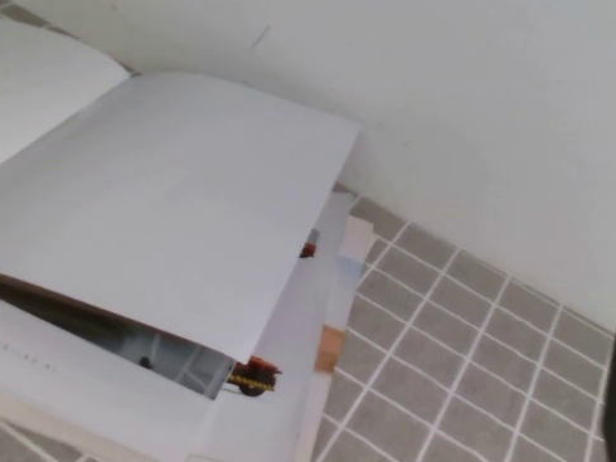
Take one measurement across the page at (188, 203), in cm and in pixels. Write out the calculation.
True size ≈ 18.6 cm
Endpoints: (29, 147), (302, 243)
Size in pixels = √((302 - 29)² + (243 - 147)²) = 289 px
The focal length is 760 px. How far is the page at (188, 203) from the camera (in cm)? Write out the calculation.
Depth = focal length × true size / size in pixels = 760 × 18.6 / 289 = 48.9 cm
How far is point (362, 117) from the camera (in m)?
0.57
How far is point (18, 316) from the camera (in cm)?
38.7
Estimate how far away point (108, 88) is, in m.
0.58
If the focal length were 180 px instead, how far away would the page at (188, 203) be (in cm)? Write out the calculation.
Depth = focal length × true size / size in pixels = 180 × 18.6 / 289 = 11.6 cm
